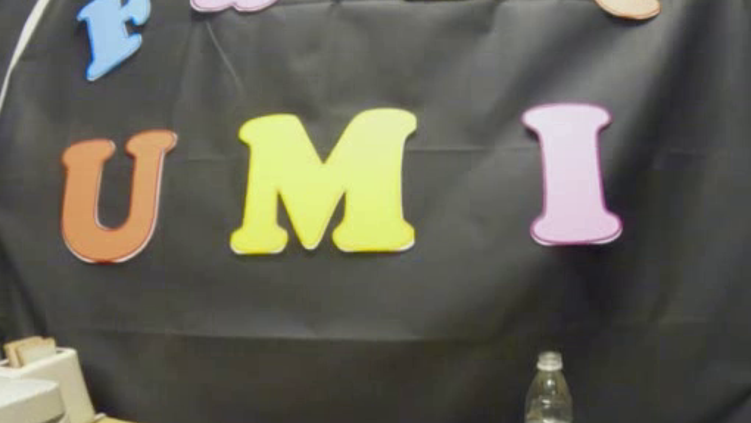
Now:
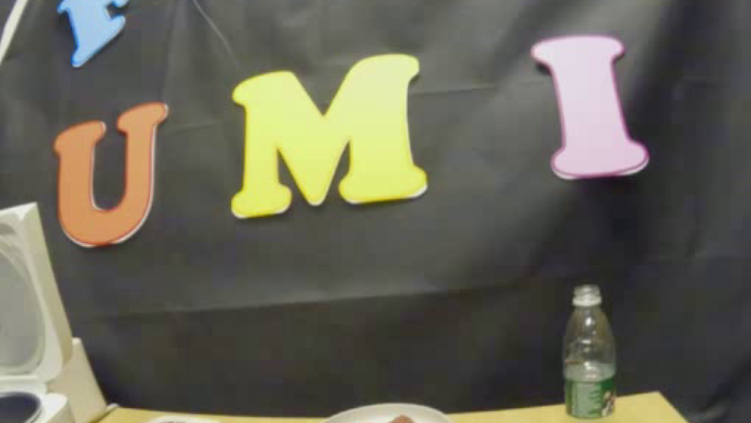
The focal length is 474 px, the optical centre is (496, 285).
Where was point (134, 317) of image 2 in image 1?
[129, 335]
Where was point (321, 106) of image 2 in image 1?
[322, 154]
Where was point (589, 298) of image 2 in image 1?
[552, 363]
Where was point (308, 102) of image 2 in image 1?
[310, 148]
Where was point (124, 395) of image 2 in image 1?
[114, 408]
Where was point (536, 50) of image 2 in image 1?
[527, 117]
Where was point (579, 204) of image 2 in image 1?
[554, 268]
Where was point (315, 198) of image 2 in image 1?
[310, 242]
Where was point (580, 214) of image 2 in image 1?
[555, 277]
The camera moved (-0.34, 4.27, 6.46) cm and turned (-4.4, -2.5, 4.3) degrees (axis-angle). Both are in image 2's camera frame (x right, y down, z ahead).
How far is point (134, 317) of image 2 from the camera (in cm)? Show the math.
In image 1: (129, 335)
Lens distortion: too large to triangulate
Depth ≈ 72.4 cm
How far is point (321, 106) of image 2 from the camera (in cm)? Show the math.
In image 1: (322, 154)
Lens distortion: too large to triangulate
Depth ≈ 75.3 cm
